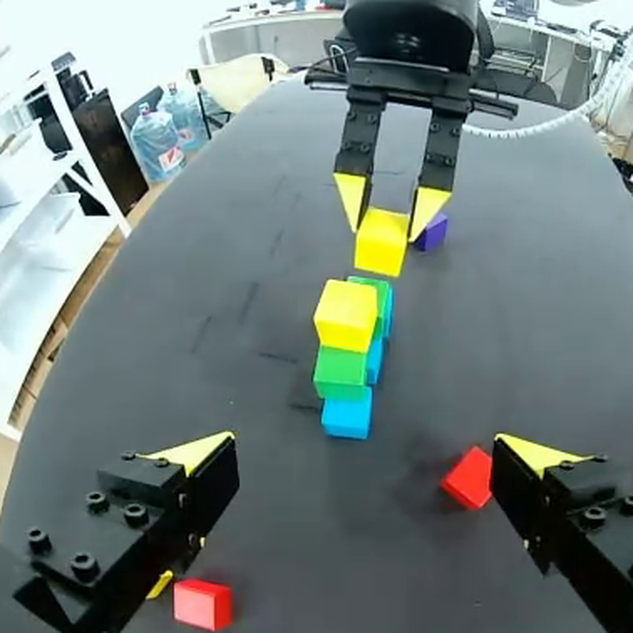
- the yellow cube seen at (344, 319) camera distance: 19.5 cm
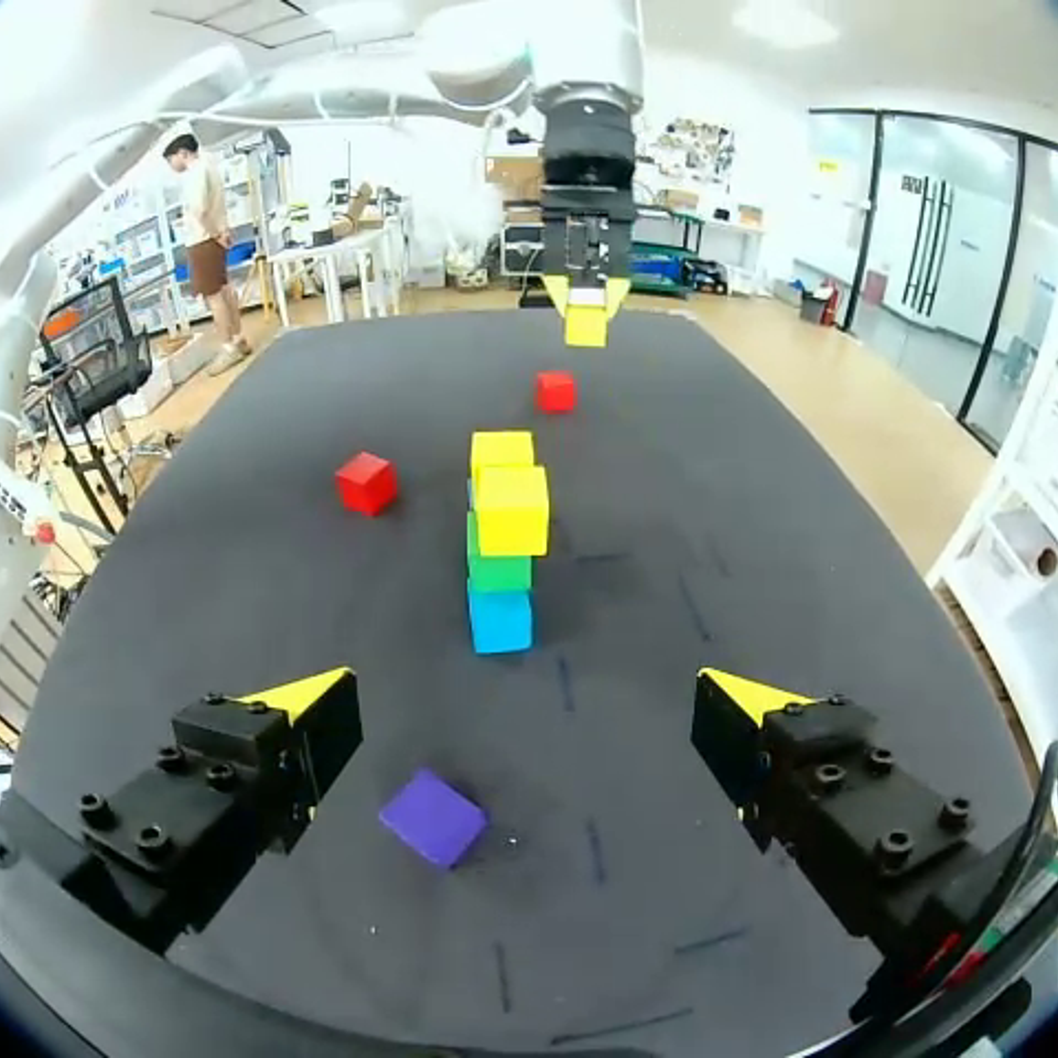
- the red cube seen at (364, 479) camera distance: 30.5 cm
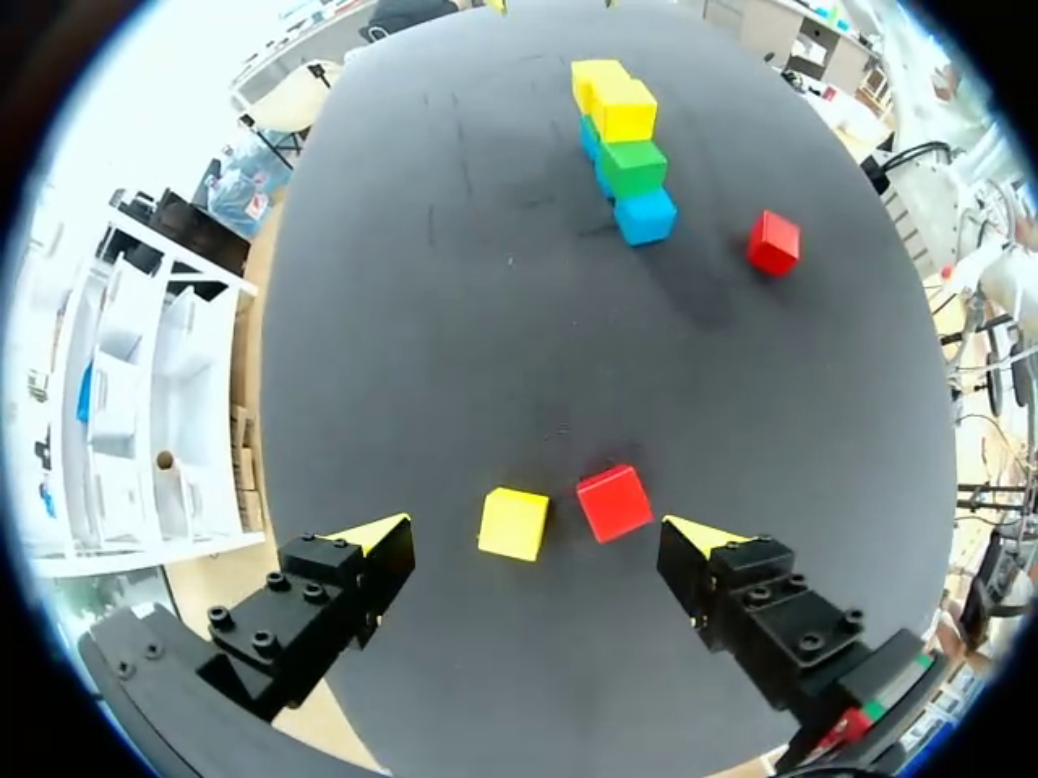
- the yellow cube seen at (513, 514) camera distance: 16.5 cm
